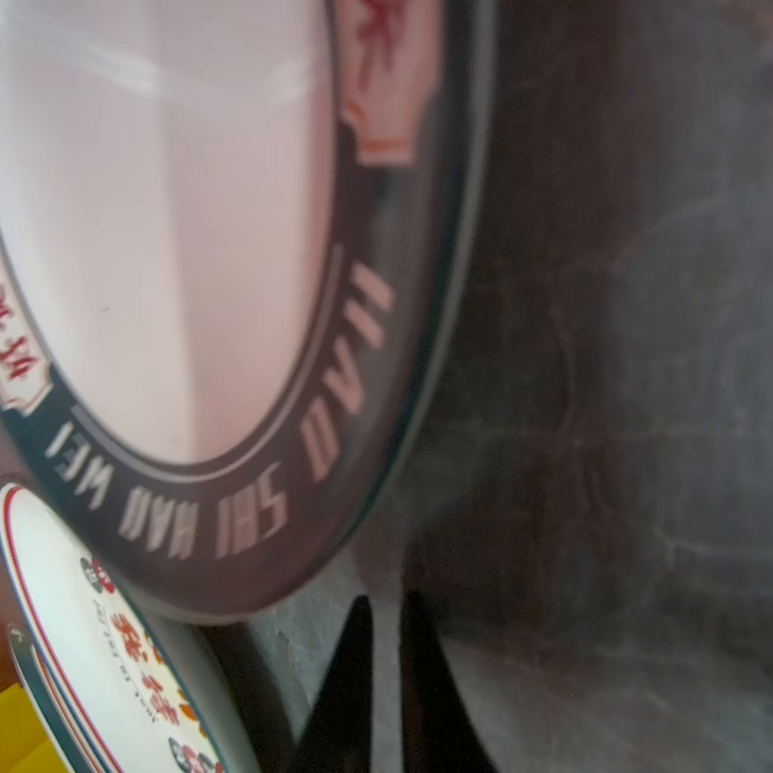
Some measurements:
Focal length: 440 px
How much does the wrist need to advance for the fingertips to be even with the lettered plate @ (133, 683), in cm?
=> 7.5 cm from the fingertips.
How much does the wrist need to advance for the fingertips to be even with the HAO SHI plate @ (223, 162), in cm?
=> 2.4 cm from the fingertips.
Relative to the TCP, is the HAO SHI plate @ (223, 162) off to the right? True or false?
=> false
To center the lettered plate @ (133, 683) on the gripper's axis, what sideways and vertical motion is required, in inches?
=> Move 5.0 in left and 5.9 in down.
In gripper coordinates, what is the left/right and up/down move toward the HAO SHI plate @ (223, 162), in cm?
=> You'd move 2.7 cm left and 8.4 cm up.
